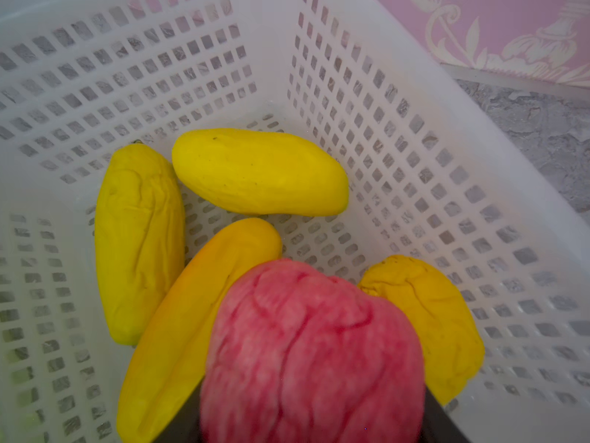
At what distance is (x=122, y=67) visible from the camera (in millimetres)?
155

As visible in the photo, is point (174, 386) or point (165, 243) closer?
point (174, 386)

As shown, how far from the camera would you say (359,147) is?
165 mm

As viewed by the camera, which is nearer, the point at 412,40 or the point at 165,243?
the point at 412,40

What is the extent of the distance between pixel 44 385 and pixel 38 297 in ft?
0.17

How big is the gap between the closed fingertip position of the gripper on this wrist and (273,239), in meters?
0.07

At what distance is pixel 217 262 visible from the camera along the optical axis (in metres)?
0.14

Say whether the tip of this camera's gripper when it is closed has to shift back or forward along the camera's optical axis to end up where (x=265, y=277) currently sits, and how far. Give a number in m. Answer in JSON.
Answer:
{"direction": "back", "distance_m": 0.024}

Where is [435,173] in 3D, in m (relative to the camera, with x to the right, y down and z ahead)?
(0.071, -0.023, 0.120)

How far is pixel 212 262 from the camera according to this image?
0.14m

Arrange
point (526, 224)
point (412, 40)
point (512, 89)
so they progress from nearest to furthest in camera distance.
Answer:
point (526, 224)
point (412, 40)
point (512, 89)

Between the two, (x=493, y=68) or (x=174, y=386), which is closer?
(x=174, y=386)

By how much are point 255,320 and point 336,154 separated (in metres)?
0.15

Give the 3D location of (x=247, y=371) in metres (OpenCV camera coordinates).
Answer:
(-0.010, 0.031, 0.057)

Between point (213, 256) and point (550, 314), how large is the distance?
164 mm

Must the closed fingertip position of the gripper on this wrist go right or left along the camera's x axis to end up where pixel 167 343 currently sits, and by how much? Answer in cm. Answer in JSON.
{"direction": "left", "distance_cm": 7.1}

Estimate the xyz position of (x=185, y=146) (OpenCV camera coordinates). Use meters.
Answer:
(-0.072, -0.047, 0.170)

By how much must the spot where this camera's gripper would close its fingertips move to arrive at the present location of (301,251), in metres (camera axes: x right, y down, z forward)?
(0.000, -0.027, 0.096)

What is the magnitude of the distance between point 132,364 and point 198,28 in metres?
0.19

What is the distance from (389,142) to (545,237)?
0.263ft

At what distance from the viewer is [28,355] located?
0.478 feet

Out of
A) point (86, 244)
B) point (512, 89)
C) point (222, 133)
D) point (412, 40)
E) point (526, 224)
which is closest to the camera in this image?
point (526, 224)

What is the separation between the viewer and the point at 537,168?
208 millimetres

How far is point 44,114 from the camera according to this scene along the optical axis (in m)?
0.16

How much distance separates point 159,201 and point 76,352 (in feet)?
0.33

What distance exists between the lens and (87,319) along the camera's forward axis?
182 mm

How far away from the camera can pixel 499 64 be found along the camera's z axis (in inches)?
9.65
